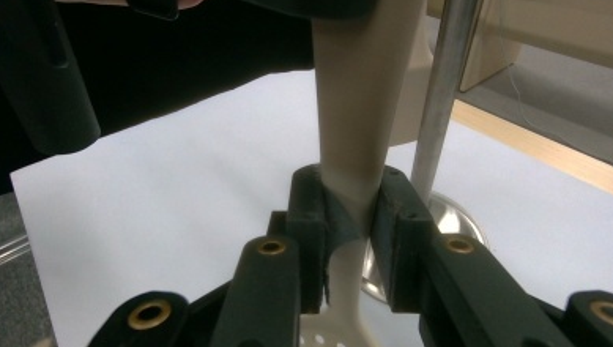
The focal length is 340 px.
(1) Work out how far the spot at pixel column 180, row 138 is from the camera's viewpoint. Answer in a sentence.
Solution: The spot at pixel column 180, row 138 sits about 0.467 metres away.
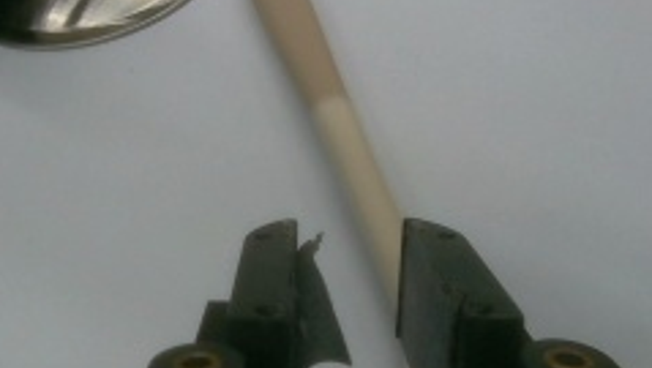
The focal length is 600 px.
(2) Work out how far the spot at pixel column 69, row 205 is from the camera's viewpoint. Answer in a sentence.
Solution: The spot at pixel column 69, row 205 sits about 0.225 metres away.
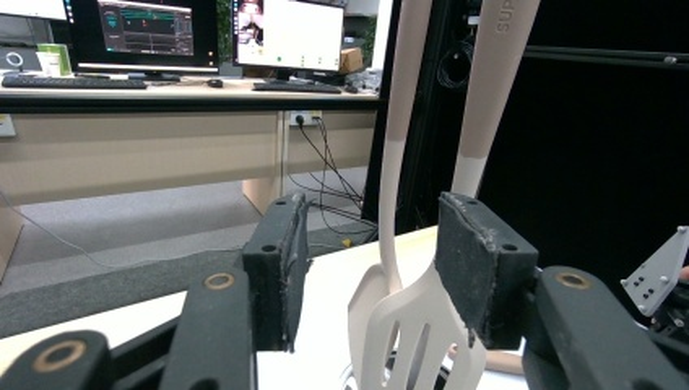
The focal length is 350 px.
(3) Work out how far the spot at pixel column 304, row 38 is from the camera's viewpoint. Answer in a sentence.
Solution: The spot at pixel column 304, row 38 sits about 1.931 metres away.
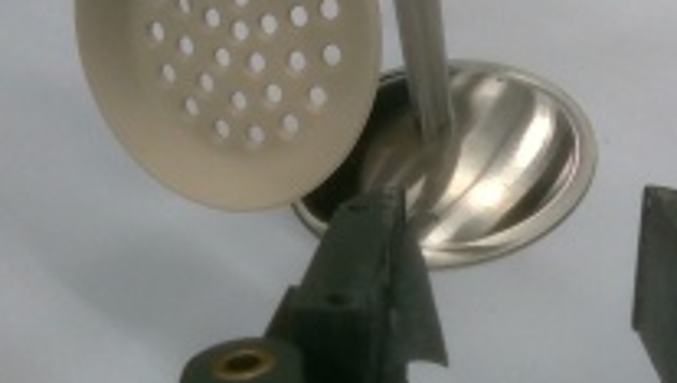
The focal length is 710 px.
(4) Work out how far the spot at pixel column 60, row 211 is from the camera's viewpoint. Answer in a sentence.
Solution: The spot at pixel column 60, row 211 sits about 0.360 metres away.
